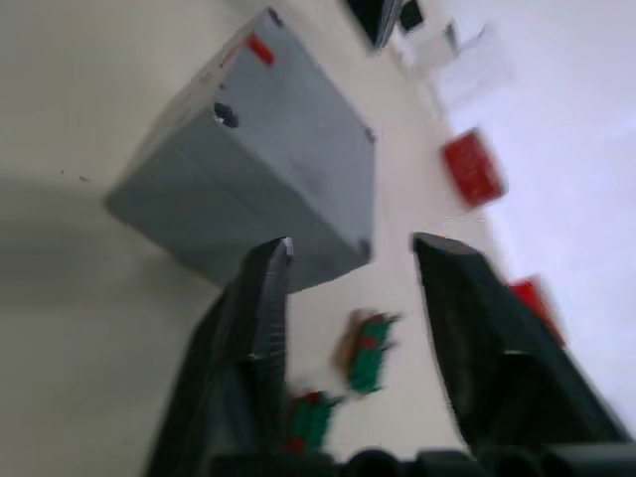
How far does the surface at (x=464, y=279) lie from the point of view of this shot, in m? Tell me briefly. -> The surface at (x=464, y=279) sits 0.073m from the camera.
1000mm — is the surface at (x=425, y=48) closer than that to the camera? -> yes
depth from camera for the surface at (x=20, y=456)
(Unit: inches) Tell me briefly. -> The surface at (x=20, y=456) is at a depth of 3.2in.
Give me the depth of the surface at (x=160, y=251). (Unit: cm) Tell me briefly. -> Measured from the camera, the surface at (x=160, y=251) is 12.6cm away.
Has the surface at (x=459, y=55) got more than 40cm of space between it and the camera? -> yes
